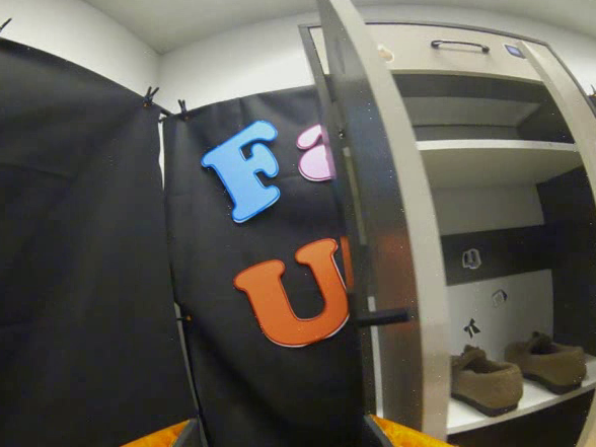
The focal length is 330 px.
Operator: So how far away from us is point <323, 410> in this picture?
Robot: It's about 0.811 metres away.
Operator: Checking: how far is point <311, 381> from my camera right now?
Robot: 0.835 metres.
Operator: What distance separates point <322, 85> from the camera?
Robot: 0.431 metres from the camera.
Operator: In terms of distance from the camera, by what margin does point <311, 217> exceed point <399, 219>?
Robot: By about 0.753 metres.
